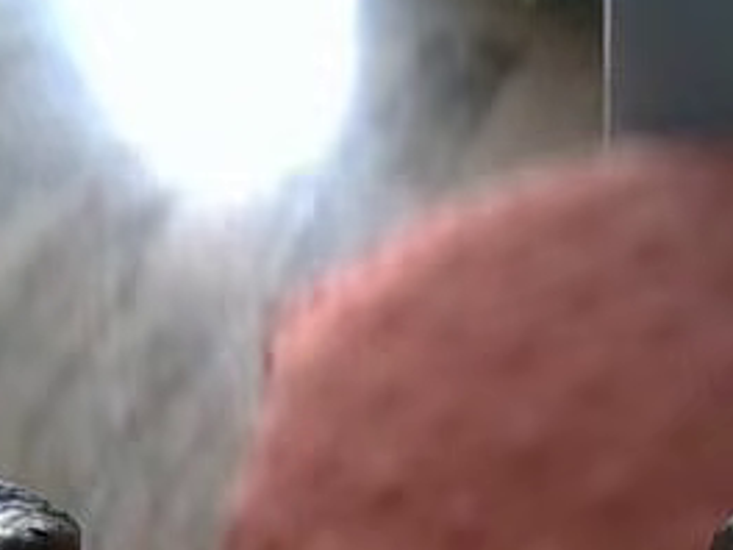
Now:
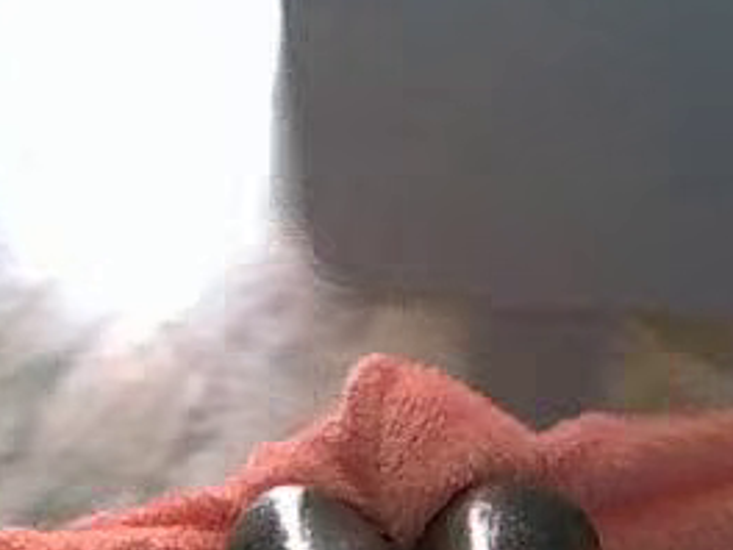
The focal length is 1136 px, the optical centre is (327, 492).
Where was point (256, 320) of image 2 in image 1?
[363, 133]
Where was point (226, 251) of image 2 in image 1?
[319, 82]
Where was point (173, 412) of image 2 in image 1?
[282, 241]
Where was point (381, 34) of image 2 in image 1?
out of view
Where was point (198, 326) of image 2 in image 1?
[299, 155]
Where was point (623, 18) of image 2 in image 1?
out of view
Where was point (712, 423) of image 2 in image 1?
moved
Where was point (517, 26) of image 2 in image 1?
out of view
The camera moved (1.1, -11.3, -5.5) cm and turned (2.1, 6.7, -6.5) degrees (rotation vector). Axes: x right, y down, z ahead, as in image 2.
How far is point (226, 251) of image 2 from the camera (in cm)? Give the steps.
In image 1: (319, 82)
Lens distortion: small
With the camera's turn undone = (319, 82) rotated by (-2.1, -6.7, 6.5) degrees = (231, 121)
Disparity in y = 121 - 251 = -130 px
Pixels from centre = 121 - 492 = -371 px
Depth = (focal length * move down - pixels from centre * move ahead) / disparity = (1136 * (-11.3) - (-371) * (-5.5)) / (-130) = (-12836.8 - 2040.5) / (-130) = -14877.3 / (-130) = 114.4 cm
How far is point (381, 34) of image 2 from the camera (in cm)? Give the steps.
In image 1: out of view, so can't triangulate
Estimated depth ≈ 27.6 cm
